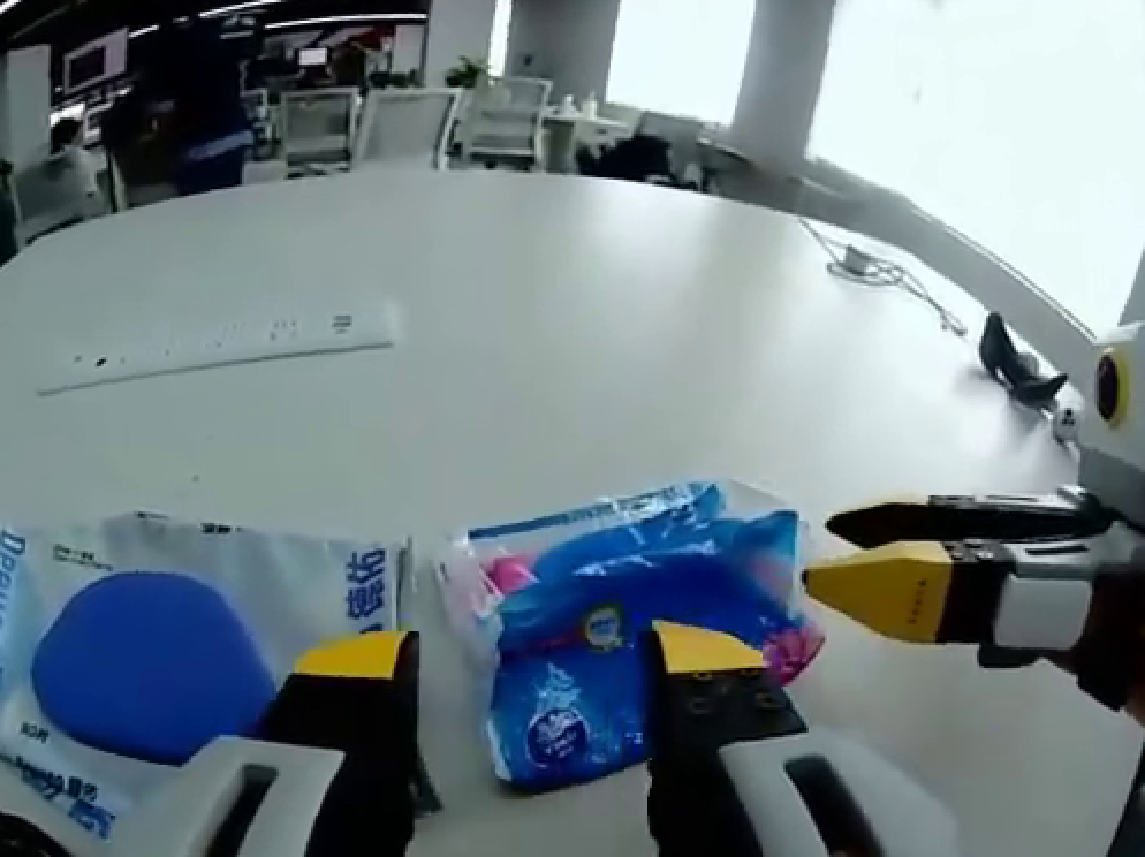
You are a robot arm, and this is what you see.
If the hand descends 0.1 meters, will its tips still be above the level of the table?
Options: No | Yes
No
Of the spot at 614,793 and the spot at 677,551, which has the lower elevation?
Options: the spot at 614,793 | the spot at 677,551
the spot at 614,793
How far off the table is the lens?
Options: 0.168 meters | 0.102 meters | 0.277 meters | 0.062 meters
0.168 meters
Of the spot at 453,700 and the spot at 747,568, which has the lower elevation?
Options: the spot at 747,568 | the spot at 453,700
the spot at 453,700
